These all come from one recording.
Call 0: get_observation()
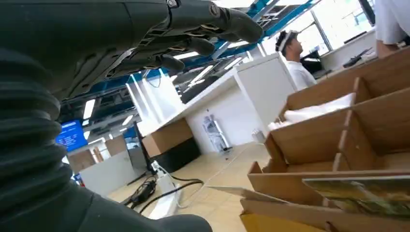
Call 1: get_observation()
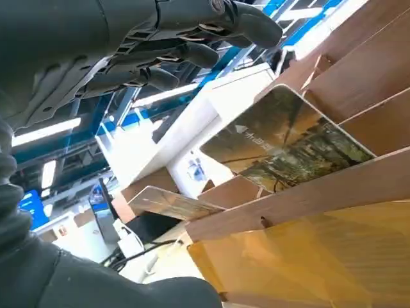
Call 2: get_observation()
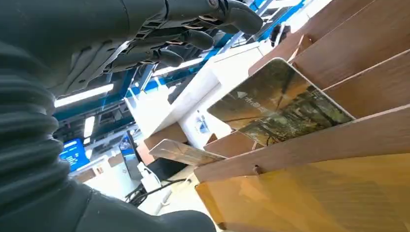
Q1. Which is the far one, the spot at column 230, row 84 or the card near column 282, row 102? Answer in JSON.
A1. {"estimate": "spot at column 230, row 84"}

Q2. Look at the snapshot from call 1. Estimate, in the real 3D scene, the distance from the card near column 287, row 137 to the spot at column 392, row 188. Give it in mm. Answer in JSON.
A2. {"estimate_mm": 31}

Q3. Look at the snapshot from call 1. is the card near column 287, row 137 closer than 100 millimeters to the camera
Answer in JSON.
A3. {"estimate": true}

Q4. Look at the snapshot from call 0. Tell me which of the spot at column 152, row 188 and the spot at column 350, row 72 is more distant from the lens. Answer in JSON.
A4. {"estimate": "spot at column 152, row 188"}

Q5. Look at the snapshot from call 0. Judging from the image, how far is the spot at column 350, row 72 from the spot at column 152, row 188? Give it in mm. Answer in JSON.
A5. {"estimate_mm": 494}

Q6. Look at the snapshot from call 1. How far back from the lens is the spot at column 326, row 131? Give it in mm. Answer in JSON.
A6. {"estimate_mm": 76}

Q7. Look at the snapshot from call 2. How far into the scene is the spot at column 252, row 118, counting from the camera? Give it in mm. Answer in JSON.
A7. {"estimate_mm": 90}

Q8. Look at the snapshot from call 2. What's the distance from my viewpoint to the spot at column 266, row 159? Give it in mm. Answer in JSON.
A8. {"estimate_mm": 106}

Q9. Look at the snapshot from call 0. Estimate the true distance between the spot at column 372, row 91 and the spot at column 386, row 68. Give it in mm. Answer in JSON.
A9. {"estimate_mm": 22}

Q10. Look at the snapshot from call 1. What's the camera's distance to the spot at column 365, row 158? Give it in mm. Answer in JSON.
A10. {"estimate_mm": 80}

